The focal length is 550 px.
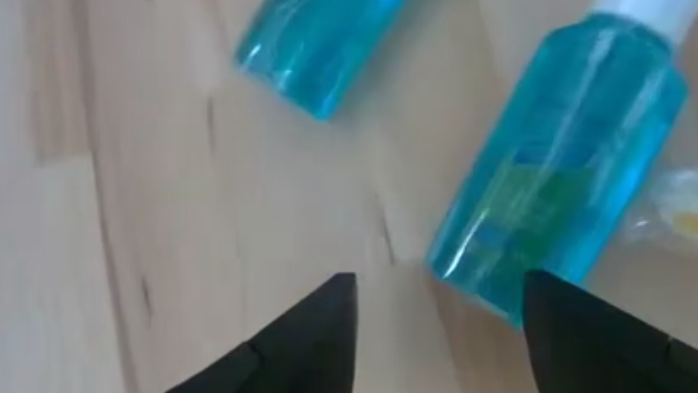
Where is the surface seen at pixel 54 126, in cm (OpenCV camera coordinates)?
(-9.9, -2.4, 19.1)

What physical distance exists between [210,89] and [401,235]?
75 mm

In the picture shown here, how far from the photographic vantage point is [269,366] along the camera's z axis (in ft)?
0.217

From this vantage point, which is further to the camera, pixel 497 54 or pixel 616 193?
pixel 497 54

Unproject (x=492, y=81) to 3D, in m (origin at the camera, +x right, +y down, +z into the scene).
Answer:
(0.038, -0.031, 0.142)

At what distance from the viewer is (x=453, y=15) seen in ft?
0.481

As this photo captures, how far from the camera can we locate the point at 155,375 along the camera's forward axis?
0.568ft

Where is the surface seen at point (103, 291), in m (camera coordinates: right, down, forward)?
(-0.078, 0.030, 0.181)

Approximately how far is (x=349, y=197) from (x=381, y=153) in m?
0.015

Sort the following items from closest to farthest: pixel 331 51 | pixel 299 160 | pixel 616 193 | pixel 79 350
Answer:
pixel 616 193 → pixel 331 51 → pixel 299 160 → pixel 79 350

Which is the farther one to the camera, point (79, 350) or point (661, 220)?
point (79, 350)

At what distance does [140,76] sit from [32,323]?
0.295ft

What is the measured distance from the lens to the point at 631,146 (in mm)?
112

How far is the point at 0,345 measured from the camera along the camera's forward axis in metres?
0.194

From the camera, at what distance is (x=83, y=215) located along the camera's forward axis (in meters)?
0.185

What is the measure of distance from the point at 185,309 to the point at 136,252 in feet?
0.082

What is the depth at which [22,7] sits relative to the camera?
0.199 meters

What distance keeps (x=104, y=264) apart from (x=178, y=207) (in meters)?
0.033

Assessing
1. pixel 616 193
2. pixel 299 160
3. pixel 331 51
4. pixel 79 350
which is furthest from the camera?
pixel 79 350

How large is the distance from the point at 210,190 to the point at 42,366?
0.276ft

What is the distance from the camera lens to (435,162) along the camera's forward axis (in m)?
0.146

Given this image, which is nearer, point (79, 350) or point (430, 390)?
point (430, 390)

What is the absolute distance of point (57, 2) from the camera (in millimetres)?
194
